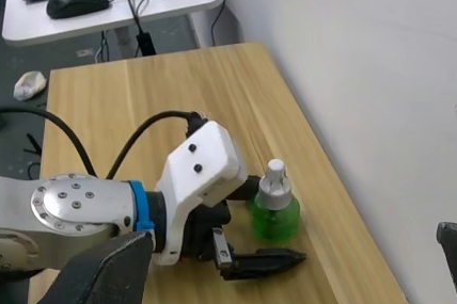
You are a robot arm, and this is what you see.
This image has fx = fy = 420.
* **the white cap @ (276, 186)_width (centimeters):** 2.8
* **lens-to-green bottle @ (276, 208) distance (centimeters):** 38.2
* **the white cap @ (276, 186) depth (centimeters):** 37.1
